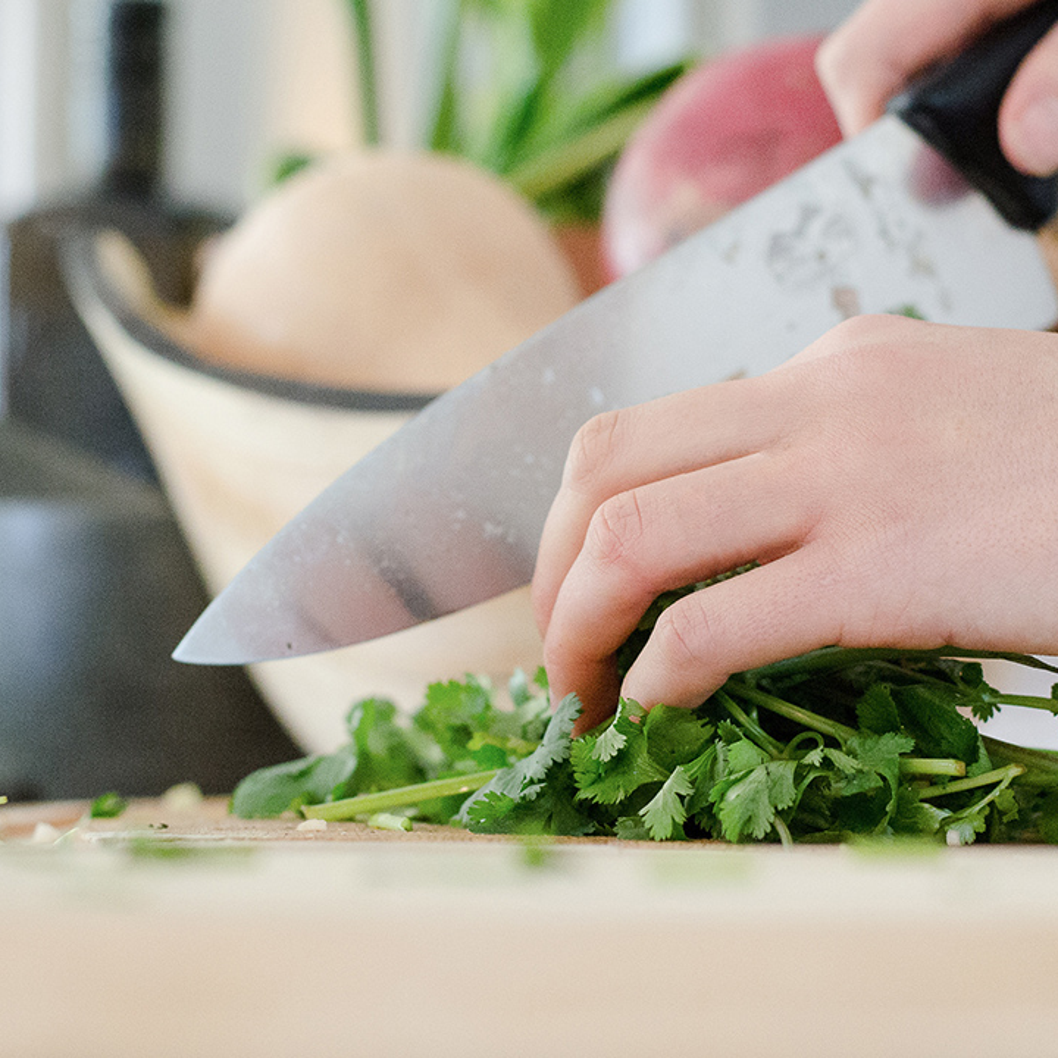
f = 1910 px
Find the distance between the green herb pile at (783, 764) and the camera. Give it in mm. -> 343 mm
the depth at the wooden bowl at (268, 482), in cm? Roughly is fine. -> 56 cm
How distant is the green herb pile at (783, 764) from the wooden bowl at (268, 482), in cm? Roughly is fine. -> 25 cm
